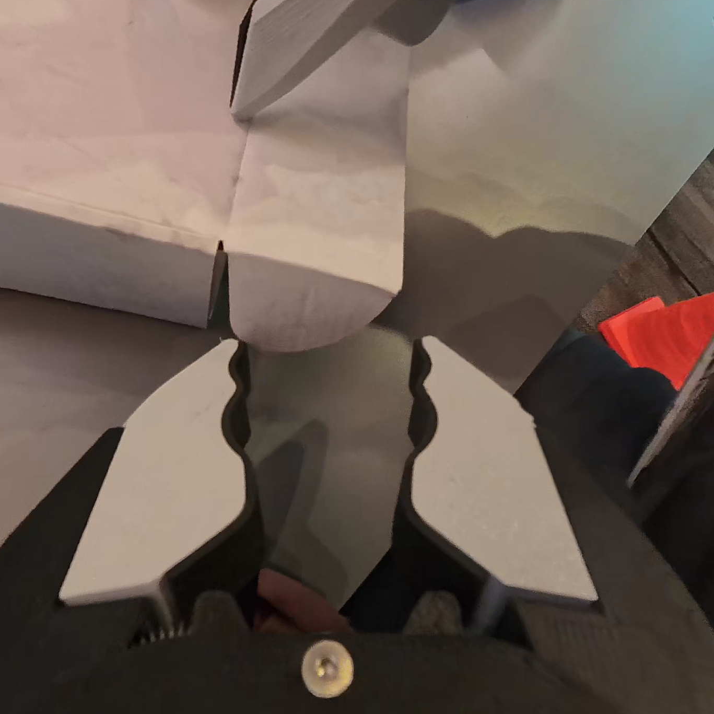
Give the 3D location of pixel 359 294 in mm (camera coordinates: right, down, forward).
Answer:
(0, -18, 126)

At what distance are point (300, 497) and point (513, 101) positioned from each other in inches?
10.93

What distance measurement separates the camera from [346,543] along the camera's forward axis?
0.152m

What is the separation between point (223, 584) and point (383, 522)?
0.330 feet

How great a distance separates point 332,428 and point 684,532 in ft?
0.444

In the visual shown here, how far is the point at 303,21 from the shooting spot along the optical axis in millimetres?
109

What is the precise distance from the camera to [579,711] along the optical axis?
0.149ft

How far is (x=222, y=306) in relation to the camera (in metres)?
0.164

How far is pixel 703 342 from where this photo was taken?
45.86 inches

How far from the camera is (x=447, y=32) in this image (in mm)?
281

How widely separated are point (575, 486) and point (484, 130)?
0.802 feet

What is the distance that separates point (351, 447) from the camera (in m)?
0.165

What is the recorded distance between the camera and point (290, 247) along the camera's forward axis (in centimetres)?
11.9

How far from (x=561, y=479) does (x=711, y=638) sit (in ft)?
0.093

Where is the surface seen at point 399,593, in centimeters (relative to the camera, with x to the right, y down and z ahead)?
(1.5, 8.8, 15.2)

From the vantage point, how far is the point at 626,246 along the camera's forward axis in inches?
10.84

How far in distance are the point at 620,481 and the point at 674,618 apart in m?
0.133

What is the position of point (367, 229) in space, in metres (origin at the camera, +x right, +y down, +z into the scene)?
(0.002, -0.038, 0.130)
